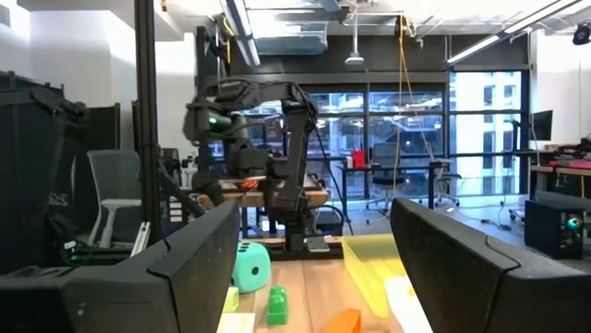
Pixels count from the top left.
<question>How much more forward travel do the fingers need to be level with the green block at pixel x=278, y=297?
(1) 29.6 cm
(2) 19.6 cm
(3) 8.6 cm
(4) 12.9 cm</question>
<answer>(1)</answer>
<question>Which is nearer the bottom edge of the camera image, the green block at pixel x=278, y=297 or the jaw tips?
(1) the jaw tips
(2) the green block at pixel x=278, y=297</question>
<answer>(2)</answer>
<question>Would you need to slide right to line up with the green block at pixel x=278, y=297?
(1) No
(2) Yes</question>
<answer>(1)</answer>
